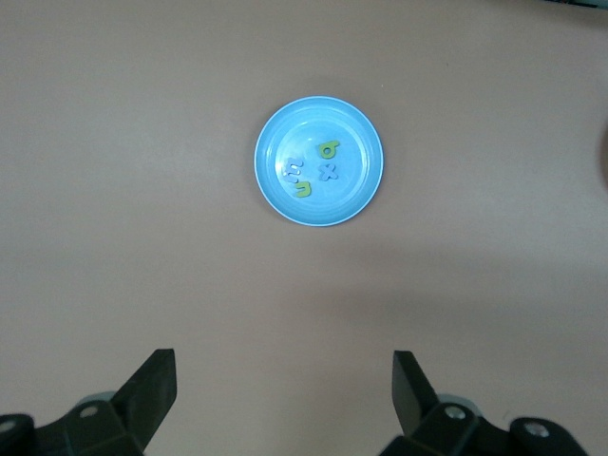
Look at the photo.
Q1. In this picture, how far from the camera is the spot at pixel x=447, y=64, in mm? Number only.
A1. 584

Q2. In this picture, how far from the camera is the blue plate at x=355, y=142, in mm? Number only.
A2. 581

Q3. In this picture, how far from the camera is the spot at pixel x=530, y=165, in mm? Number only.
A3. 600

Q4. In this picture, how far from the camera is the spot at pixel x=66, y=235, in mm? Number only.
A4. 595

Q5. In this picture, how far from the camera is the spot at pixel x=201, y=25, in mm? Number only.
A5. 571

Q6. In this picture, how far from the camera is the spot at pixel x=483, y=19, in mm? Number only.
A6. 578

